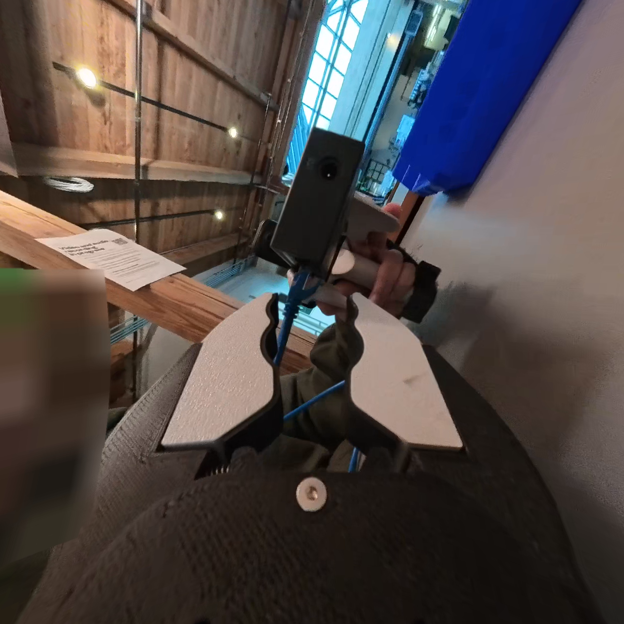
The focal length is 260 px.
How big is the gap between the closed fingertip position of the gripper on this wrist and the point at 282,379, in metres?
0.35

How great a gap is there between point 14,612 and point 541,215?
19.91 inches

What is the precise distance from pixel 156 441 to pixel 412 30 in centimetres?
746.3

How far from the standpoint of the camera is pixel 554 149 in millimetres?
192

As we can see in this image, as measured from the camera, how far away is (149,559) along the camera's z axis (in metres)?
0.04

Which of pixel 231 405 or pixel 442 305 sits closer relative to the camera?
pixel 231 405

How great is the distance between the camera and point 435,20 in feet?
14.99

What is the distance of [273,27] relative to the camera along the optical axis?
158.17 inches

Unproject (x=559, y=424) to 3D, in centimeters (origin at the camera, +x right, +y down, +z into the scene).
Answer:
(9.6, 4.4, 10.2)

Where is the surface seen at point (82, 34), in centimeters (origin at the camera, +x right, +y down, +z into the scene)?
(-178.1, -215.4, 203.0)

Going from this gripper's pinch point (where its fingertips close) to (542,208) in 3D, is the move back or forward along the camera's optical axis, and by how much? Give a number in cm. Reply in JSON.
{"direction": "forward", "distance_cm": 3.0}

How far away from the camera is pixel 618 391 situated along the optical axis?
3.48 inches

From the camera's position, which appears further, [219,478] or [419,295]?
[419,295]

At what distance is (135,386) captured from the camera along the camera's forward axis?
401.9 centimetres

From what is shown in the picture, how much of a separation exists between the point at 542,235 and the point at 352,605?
206mm

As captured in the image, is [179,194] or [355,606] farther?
[179,194]

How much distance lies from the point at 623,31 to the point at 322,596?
1.109 feet

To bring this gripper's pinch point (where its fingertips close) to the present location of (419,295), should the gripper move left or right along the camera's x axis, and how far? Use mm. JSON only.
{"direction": "right", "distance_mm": 99}

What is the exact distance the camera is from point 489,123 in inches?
12.27

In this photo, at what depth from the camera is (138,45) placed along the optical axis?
6.625 feet

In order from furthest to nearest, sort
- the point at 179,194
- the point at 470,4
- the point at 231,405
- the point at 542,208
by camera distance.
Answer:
the point at 179,194 > the point at 470,4 > the point at 542,208 > the point at 231,405

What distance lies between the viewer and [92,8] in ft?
6.65

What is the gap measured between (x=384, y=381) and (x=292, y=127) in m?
5.96

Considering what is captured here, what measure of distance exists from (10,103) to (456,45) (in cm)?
298.1

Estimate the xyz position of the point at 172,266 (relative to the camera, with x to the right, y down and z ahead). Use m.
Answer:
(-0.607, -0.196, 1.141)

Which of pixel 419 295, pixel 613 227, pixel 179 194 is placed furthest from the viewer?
pixel 179 194

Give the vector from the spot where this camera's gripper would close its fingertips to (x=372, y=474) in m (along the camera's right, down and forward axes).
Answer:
(0.012, 0.041, -0.091)
